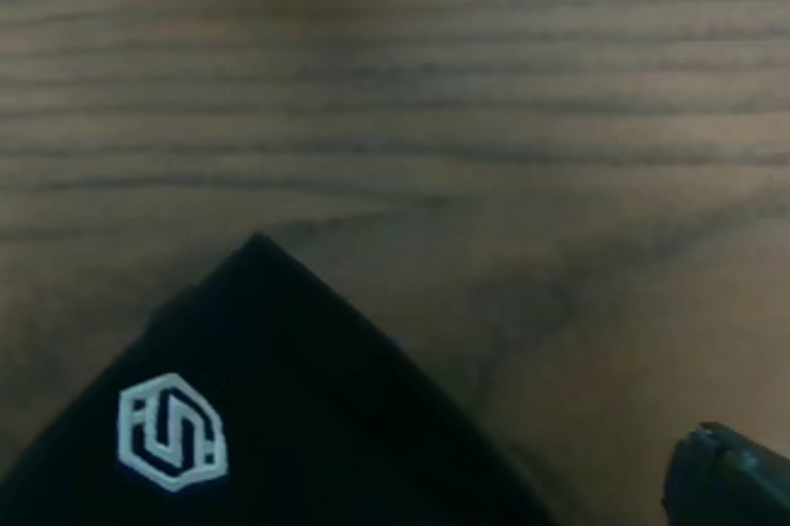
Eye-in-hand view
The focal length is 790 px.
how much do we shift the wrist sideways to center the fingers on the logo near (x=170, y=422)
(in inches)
From here, 0.8in to the left.
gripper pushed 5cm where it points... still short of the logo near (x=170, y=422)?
no
